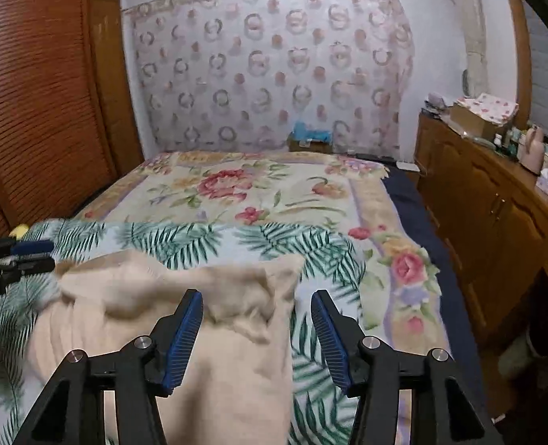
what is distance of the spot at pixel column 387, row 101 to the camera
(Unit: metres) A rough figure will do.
1.6
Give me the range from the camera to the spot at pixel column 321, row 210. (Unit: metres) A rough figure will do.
0.9
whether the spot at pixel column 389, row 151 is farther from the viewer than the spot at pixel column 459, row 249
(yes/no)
Yes.
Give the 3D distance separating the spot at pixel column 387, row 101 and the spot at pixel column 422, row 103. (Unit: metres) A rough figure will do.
0.3
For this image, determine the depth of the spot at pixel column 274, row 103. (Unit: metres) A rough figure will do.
1.8
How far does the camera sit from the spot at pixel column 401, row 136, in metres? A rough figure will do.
1.7
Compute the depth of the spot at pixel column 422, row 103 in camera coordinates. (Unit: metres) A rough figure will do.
1.5
